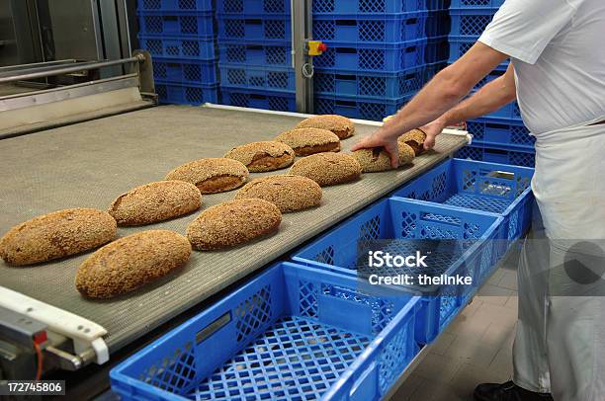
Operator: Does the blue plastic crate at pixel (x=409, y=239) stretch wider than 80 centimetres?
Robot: No.
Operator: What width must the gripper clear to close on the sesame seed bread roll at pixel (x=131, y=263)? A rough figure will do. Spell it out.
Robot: Eleven centimetres.
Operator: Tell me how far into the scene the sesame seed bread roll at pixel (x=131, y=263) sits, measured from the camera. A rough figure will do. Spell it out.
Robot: One hundred eighty-seven centimetres.
